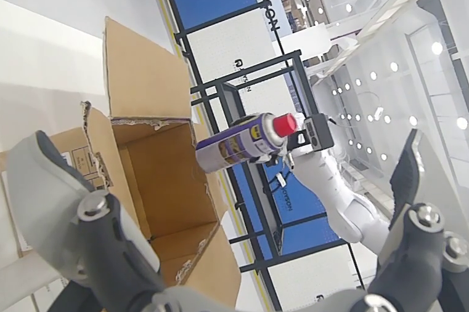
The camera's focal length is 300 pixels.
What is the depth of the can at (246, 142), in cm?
49.3
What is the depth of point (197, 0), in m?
3.377
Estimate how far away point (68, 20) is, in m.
1.629
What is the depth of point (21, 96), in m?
0.410
